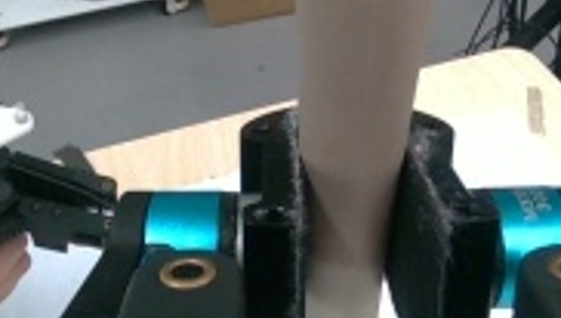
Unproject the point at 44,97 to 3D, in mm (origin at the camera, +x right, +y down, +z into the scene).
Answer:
(-635, -166, 1790)

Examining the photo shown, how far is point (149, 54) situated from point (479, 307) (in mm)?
1866

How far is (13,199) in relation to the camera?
0.32 meters

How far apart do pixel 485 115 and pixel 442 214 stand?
0.52 m

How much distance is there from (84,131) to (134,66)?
10.84 inches

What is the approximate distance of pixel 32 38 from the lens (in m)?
2.02

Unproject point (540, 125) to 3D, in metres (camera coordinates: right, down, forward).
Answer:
(0.223, -0.029, 0.577)

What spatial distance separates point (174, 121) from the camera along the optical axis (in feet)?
5.40

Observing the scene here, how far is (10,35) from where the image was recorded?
6.715ft

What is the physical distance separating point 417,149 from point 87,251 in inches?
17.89

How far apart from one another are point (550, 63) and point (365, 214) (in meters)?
1.55

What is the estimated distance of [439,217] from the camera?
8.3cm

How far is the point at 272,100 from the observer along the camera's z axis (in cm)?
166.6

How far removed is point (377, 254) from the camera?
0.10 metres

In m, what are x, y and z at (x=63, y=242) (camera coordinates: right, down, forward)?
(-0.111, 0.042, 0.342)

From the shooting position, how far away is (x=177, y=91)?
173.7 cm

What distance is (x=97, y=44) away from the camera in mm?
1948
